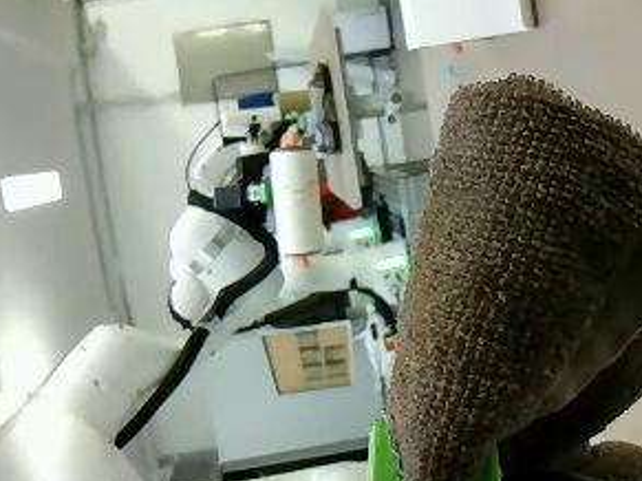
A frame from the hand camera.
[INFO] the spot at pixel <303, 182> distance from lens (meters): 0.78
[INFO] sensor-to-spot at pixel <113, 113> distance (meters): 5.88
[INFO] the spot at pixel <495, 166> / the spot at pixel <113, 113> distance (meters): 6.05
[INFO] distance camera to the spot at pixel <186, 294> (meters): 1.07
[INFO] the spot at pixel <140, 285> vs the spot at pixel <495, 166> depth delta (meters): 5.85
